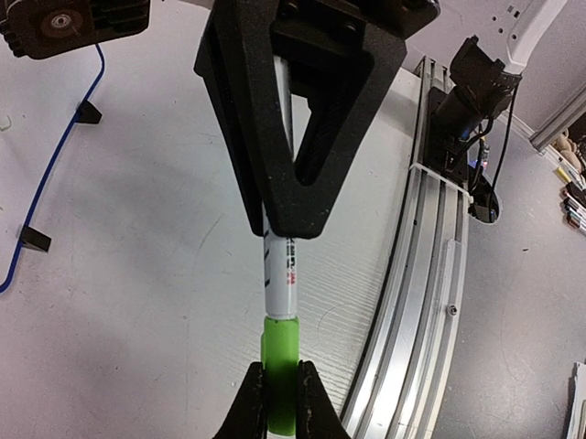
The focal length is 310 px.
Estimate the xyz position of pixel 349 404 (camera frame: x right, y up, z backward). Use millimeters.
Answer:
(54, -160, -225)

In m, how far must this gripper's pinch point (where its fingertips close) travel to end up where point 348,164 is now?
0.07

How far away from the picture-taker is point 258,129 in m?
0.08

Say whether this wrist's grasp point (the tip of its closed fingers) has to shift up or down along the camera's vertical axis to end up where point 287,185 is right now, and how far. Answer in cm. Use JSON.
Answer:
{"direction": "up", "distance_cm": 6.0}

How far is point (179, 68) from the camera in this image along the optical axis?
371mm

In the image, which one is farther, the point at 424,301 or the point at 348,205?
the point at 348,205

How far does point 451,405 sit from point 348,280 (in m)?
0.17

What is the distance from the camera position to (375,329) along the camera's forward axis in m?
0.26

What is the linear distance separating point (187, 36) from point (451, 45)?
0.48 metres

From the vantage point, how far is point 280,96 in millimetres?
90

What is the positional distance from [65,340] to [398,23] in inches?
11.74

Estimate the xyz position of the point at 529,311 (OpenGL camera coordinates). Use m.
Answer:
(0.324, -0.130, -0.311)

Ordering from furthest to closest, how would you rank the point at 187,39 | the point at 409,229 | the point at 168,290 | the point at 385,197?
the point at 187,39 → the point at 385,197 → the point at 409,229 → the point at 168,290

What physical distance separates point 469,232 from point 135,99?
441 mm

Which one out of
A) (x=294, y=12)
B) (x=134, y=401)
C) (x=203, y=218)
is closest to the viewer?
(x=294, y=12)

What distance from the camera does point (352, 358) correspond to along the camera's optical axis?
0.819ft

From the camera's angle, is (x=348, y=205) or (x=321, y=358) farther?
(x=348, y=205)

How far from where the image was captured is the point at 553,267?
1.200 feet

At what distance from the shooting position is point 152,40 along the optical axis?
1.287 feet

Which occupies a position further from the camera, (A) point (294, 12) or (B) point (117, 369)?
(B) point (117, 369)

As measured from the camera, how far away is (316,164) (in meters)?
0.10

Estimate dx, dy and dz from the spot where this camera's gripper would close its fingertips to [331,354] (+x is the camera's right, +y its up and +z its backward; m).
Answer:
(0.040, -0.069, -0.155)

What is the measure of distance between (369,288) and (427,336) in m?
0.08

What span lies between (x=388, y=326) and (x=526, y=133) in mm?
603

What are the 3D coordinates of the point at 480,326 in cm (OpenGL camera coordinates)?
(21.6, -12.5, -28.3)

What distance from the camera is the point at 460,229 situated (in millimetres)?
339

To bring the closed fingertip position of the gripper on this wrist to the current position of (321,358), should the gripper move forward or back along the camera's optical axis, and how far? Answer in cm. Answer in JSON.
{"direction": "forward", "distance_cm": 15.1}
